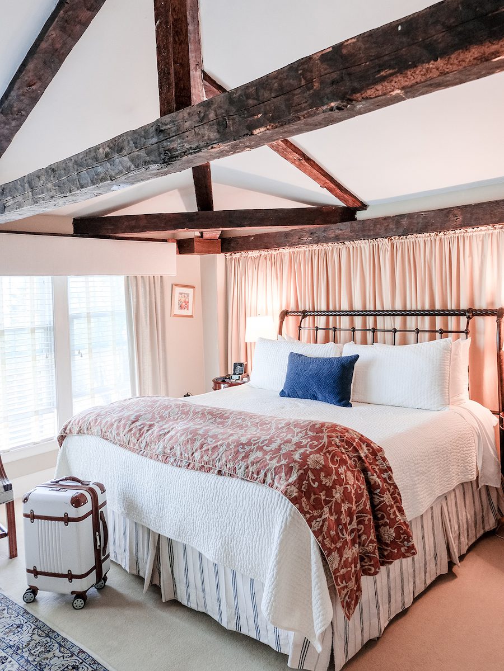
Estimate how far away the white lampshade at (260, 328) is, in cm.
475.0
